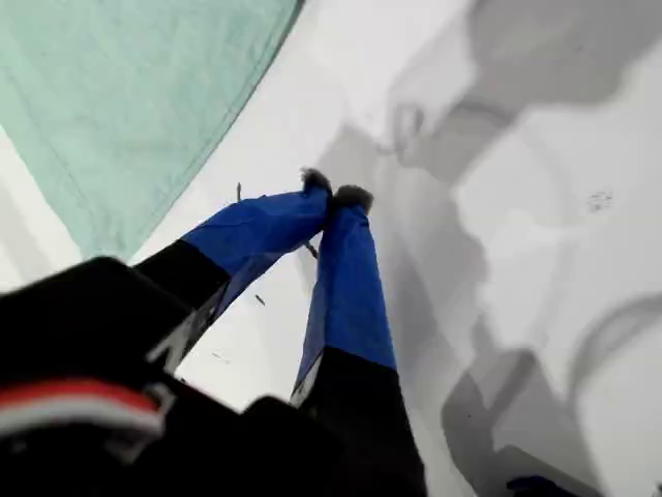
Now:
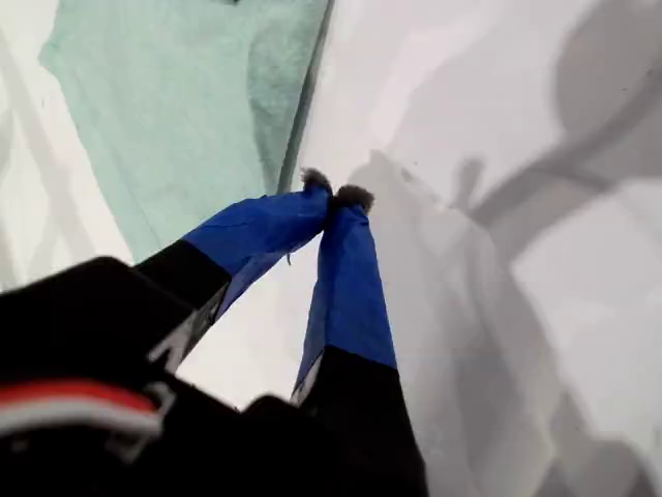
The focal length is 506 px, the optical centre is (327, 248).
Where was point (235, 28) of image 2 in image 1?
out of view
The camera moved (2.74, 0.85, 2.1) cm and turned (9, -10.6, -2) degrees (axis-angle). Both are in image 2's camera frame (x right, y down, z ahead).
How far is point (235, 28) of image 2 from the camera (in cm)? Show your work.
In image 1: out of view, so can't triangulate
Estimated depth ≈ 23.3 cm
